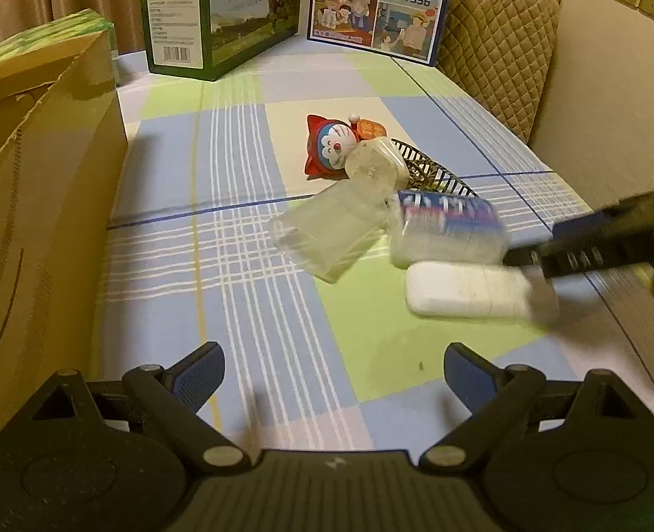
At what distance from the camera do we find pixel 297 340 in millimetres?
221

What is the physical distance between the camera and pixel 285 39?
0.577 meters

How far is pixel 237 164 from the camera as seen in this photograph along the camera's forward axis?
0.331m

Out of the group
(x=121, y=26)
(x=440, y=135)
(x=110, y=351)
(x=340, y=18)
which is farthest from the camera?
(x=121, y=26)

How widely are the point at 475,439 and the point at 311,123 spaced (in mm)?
287

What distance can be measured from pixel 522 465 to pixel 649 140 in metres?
0.876

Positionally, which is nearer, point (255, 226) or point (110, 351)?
point (110, 351)

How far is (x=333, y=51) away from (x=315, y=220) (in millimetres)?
405

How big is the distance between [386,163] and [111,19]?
1.371m

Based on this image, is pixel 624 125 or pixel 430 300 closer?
pixel 430 300

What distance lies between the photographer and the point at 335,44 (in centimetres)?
57.2

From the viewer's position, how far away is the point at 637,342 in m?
0.226

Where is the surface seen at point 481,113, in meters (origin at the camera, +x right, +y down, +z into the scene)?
(0.206, -0.203, 0.449)

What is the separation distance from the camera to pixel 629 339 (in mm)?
229

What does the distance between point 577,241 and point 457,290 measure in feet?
0.284

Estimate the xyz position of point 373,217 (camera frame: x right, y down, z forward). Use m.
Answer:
(0.036, -0.038, 0.294)

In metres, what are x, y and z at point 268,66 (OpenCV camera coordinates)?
(-0.086, -0.286, 0.490)

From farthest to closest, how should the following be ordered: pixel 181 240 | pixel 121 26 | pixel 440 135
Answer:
pixel 121 26 > pixel 440 135 > pixel 181 240

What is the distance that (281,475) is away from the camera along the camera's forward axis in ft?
0.187

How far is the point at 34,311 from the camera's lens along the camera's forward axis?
13.7 cm

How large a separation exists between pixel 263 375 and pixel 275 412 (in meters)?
0.023

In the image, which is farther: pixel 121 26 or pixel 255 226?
pixel 121 26

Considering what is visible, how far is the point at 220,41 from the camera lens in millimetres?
419
